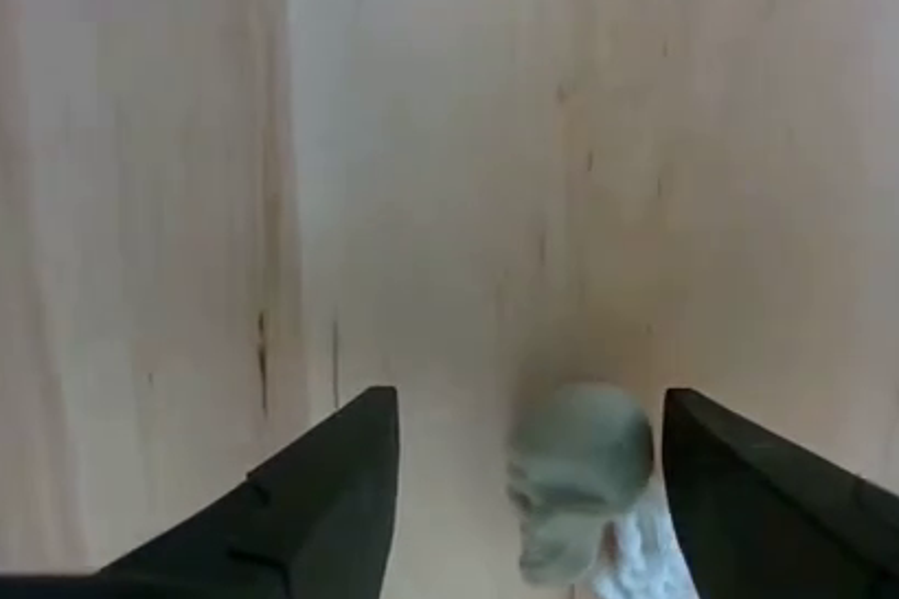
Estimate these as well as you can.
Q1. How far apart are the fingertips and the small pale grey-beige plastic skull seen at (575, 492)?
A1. 10 millimetres

